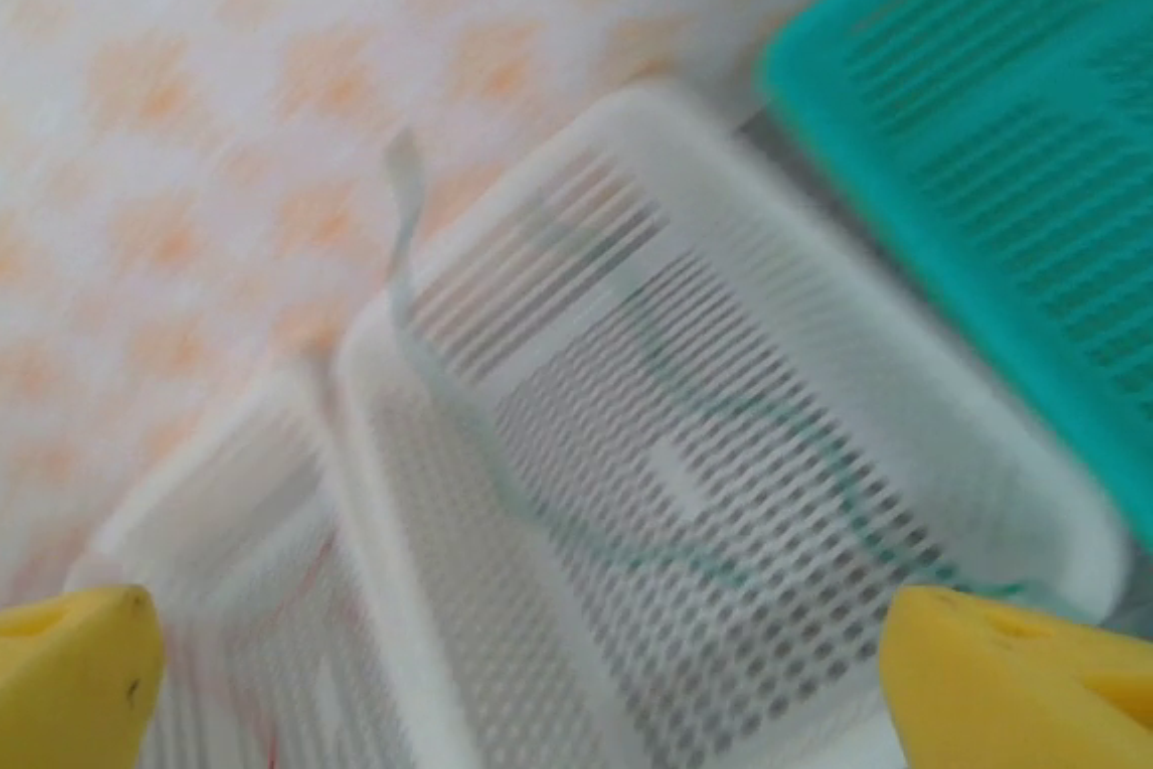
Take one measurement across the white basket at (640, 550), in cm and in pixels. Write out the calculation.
Real size ≈ 27.8 cm
Opposite edges: (418, 764), (905, 300)
Apparent size = √((905 − 418)² + (764 − 300)²) = 673 px
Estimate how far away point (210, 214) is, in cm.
46.5
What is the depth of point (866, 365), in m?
0.349
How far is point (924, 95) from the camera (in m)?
0.427
